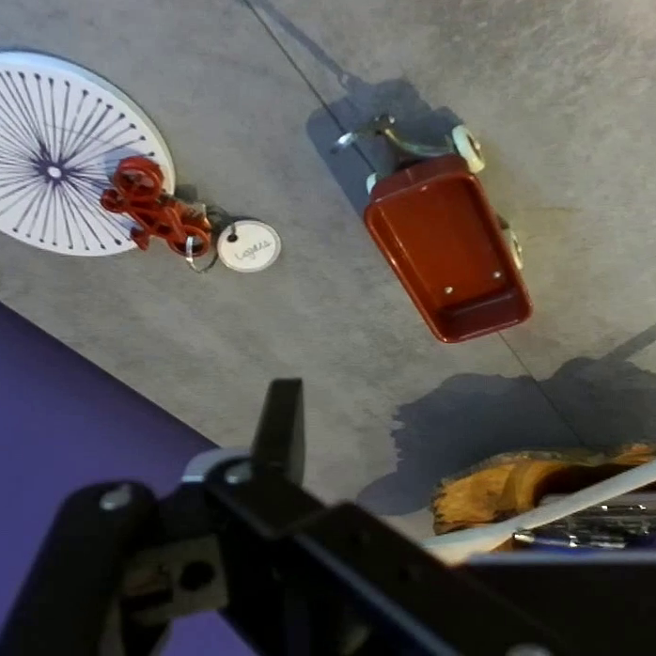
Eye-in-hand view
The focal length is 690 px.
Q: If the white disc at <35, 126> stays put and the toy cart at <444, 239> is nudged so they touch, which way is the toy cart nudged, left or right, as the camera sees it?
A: left
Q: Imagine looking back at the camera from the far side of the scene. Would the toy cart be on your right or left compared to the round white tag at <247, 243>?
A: left
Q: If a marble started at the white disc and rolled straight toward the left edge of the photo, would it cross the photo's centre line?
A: no
